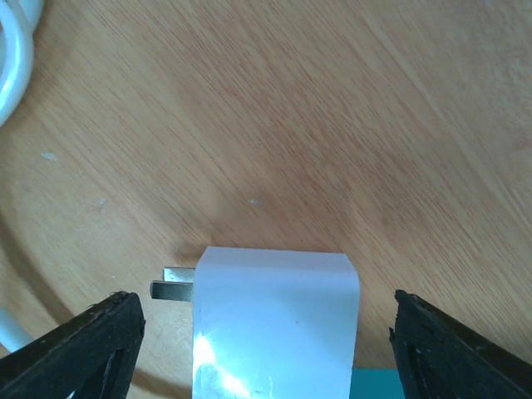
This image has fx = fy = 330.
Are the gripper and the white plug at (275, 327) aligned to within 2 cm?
yes
